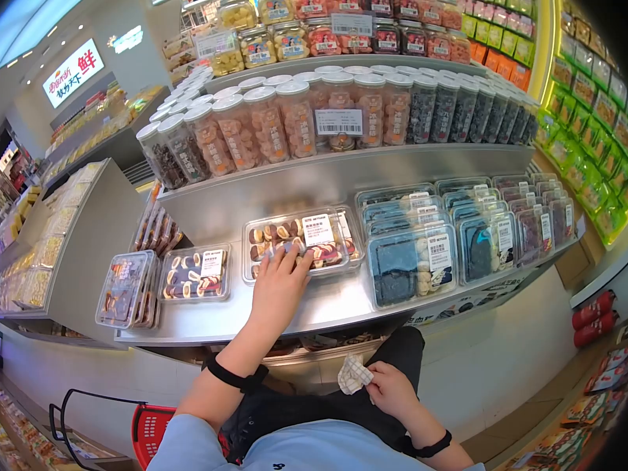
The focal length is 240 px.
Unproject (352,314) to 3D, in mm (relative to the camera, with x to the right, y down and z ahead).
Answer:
(103, 207, 614)

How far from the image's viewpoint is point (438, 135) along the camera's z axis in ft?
1.525

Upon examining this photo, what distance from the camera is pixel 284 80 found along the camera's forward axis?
388 mm

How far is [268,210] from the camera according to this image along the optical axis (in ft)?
1.973

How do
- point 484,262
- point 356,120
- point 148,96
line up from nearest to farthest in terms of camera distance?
point 356,120, point 484,262, point 148,96

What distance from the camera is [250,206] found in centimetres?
61.6

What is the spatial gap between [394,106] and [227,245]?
497 mm

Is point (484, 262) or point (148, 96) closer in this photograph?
point (484, 262)

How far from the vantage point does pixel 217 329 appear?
505 millimetres

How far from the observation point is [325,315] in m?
0.618

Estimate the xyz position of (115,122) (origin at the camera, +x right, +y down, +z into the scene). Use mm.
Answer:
(-1768, -1075, 1467)

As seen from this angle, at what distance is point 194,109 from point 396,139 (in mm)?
403

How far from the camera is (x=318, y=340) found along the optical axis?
0.855m

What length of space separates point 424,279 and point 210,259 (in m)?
0.500

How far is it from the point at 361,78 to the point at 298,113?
0.446ft

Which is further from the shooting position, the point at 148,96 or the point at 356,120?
the point at 148,96

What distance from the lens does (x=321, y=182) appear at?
0.588 m

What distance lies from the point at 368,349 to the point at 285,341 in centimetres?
36.4

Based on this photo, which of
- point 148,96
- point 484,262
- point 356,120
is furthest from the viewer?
point 148,96

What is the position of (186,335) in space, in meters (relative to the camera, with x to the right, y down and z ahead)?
(-0.309, 0.244, 0.496)

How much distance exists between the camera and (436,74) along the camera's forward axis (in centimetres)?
39.6

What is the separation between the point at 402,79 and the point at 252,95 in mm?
277
